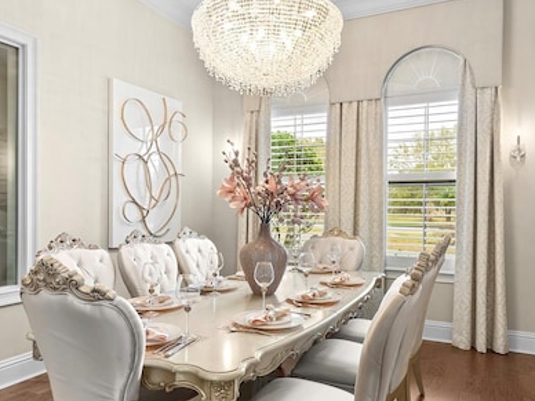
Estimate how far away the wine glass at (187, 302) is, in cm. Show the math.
Edges: (194, 278), (182, 337)
Physical size ≈ 25.8 cm
Apparent size = √((194 − 182)² + (337 − 278)²) = 60 px
Focal length ≈ 470 px
Distance = focal length × physical size ÷ apparent size = 470 × 25.8 ÷ 60 = 202.1 cm
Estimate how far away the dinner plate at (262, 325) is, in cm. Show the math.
Edges: (232, 320), (305, 320)
Physical size ≈ 31.1 cm
Apparent size = 305 − 232 = 73 px
Distance = focal length × physical size ÷ apparent size = 470 × 31.1 ÷ 73 = 200.2 cm
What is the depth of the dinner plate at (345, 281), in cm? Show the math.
Edges: (321, 282), (364, 280)
Physical size ≈ 26.6 cm
Apparent size = √((364 − 321)² + (282 − 280)²) = 43 px
Distance = focal length × physical size ÷ apparent size = 470 × 26.6 ÷ 43 = 290.7 cm
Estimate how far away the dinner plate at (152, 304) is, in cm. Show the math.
Edges: (131, 304), (182, 301)
Physical size ≈ 25.6 cm
Apparent size = √((182 − 131)² + (304 − 301)²) = 51 px
Distance = focal length × physical size ÷ apparent size = 470 × 25.6 ÷ 51 = 235.9 cm
